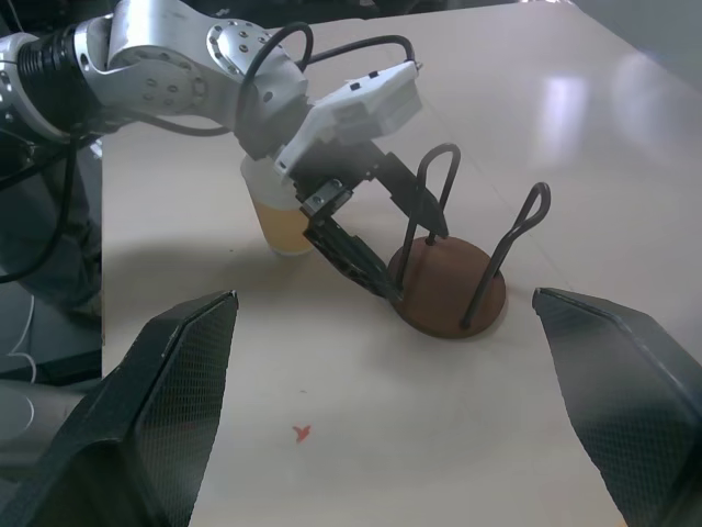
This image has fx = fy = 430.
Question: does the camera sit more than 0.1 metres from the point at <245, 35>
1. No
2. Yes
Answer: 2

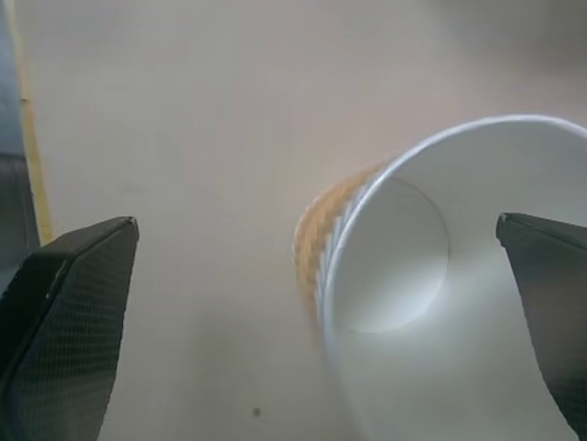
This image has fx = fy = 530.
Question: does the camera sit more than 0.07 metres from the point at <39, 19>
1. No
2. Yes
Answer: 2

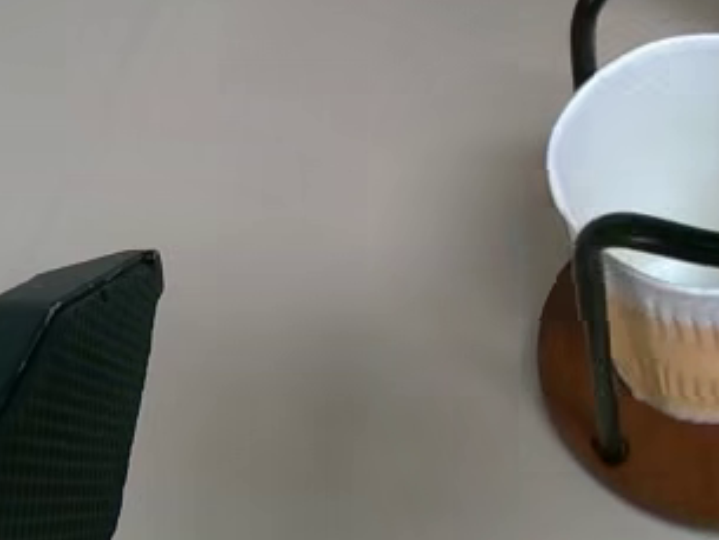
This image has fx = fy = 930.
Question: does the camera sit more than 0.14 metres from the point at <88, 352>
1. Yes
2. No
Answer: 2

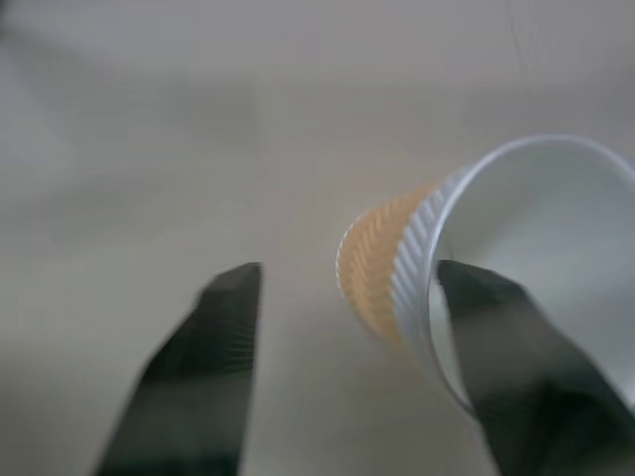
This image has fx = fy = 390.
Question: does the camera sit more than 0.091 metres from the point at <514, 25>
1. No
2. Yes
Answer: 2

